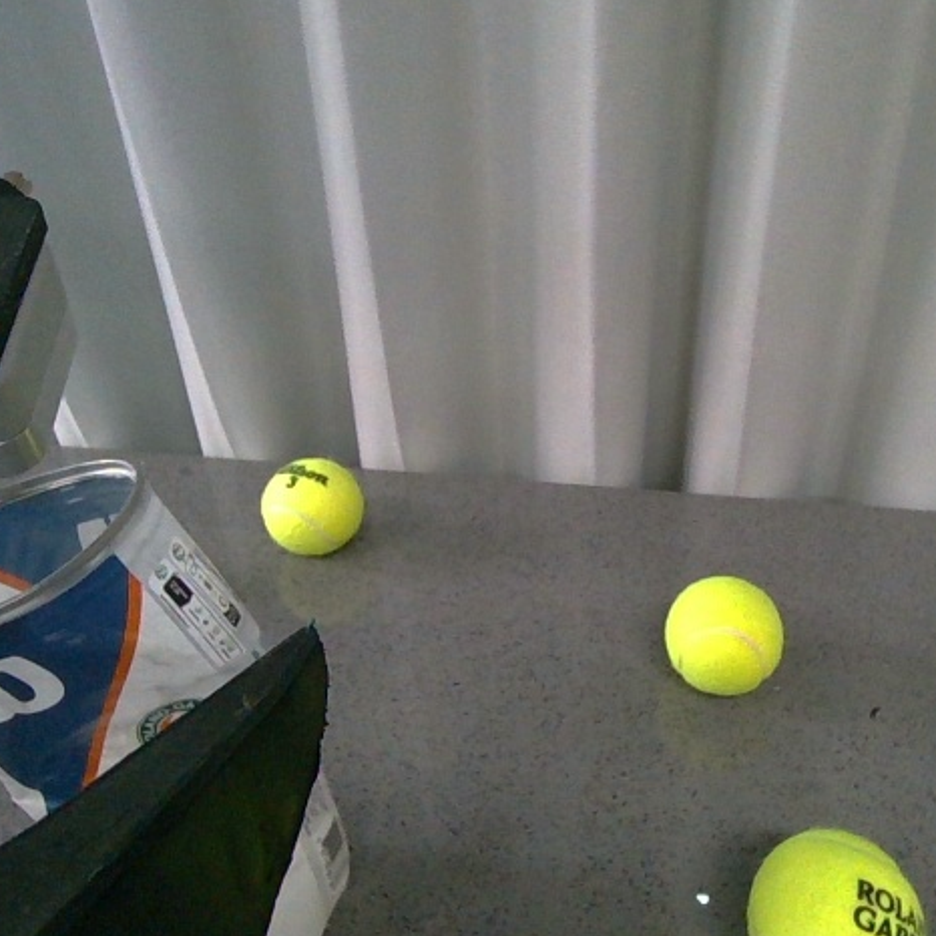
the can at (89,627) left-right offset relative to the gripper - 0.137 m to the left
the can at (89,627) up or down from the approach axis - down
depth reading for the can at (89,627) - 0.209 m
